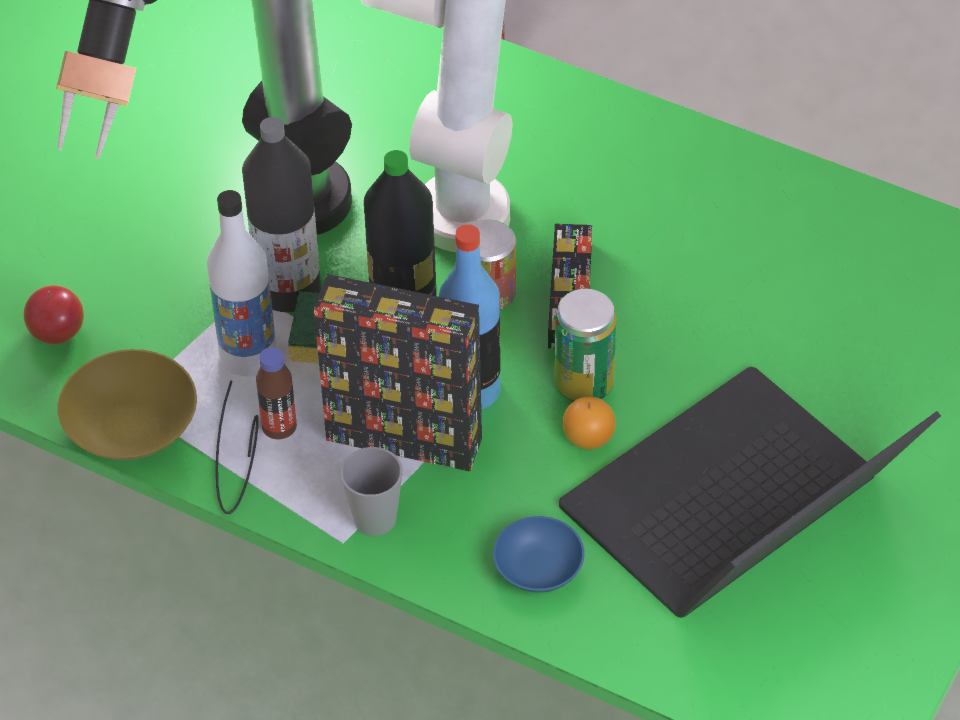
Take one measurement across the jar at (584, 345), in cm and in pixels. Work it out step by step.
True size: about 7.6 cm
Edge pixels: (555, 345), (615, 345)
Size in the image = 615 - 555 = 60 px
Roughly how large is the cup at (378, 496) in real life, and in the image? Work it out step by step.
True size: about 10.7 cm
Edge pixels: (364, 448), (388, 530)
Size in the image = sqrt((388 - 364)^2 + (530 - 448)^2) = 85 px
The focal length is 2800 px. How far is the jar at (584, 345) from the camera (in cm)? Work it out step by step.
Depth = focal length * true size / size in the image = 2800 * 7.6 / 60 = 354.7 cm
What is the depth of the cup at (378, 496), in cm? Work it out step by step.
Depth = focal length * true size / size in the image = 2800 * 10.7 / 85 = 352.5 cm
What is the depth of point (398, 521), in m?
3.518
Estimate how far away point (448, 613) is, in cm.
342.8
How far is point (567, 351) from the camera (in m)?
3.559
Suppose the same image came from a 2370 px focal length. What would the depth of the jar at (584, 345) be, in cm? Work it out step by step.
Depth = focal length * true size / size in the image = 2370 * 7.6 / 60 = 300.2 cm
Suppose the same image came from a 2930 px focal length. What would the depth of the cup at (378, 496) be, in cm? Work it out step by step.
Depth = focal length * true size / size in the image = 2930 * 10.7 / 85 = 368.8 cm
